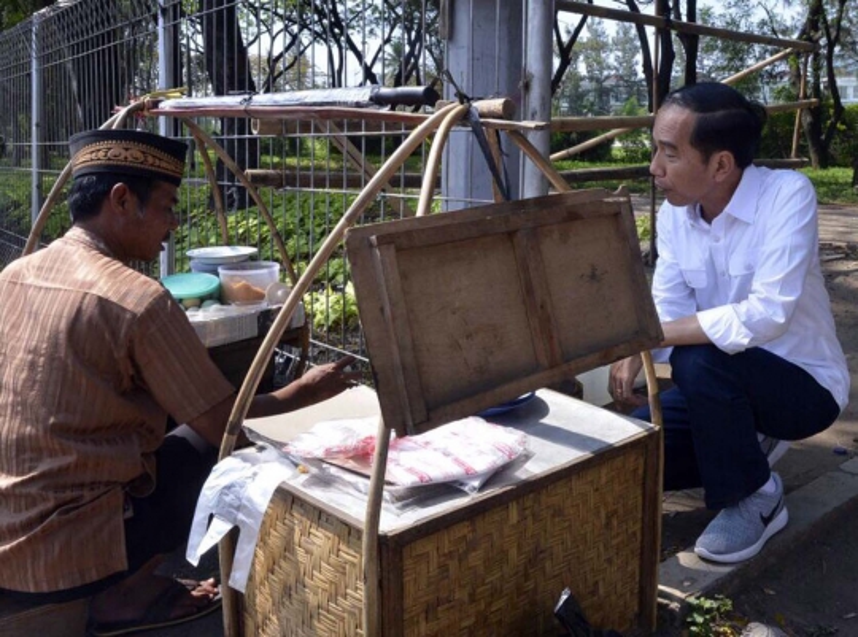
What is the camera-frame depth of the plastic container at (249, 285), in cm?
366.2
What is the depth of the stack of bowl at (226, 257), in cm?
386.7
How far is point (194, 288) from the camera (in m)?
3.547
